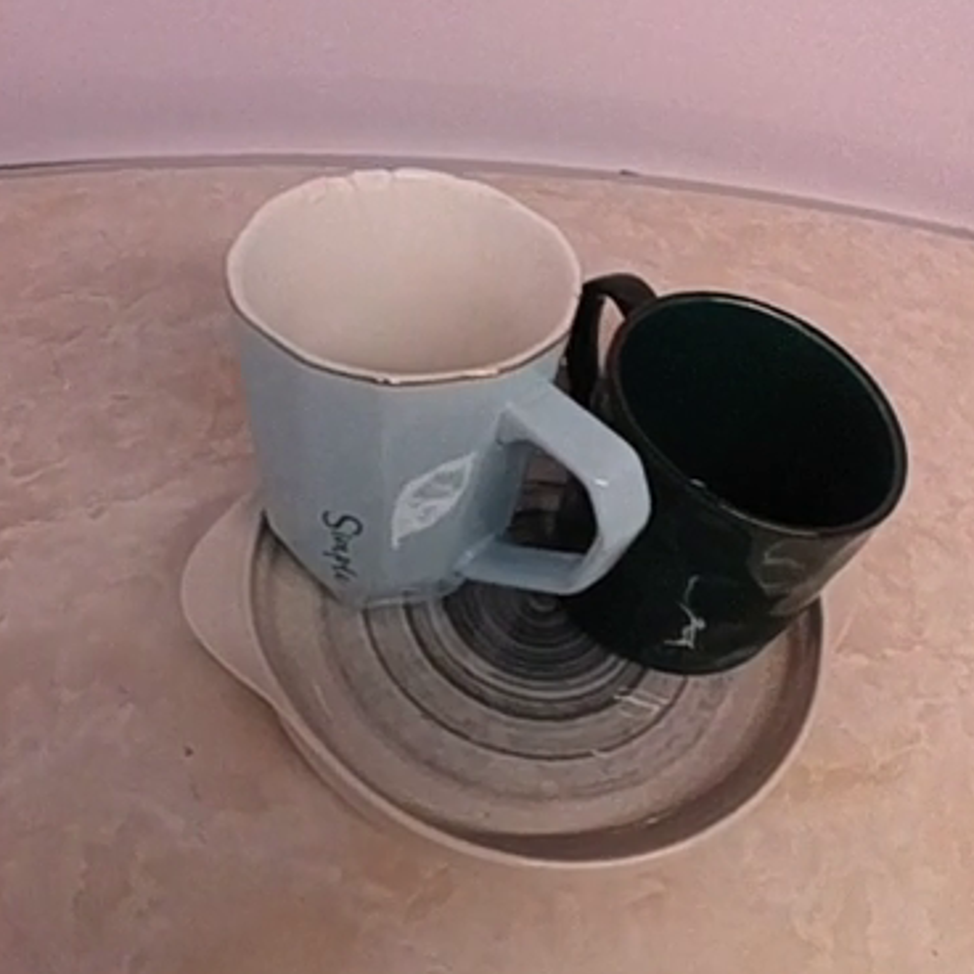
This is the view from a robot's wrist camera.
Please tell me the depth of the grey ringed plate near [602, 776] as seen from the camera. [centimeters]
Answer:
26.6 centimeters from the camera.
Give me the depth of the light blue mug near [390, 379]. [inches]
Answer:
About 7.4 inches.
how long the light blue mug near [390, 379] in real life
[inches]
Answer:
Roughly 4.4 inches.
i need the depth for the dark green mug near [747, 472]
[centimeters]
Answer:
It's 28.9 centimeters away.
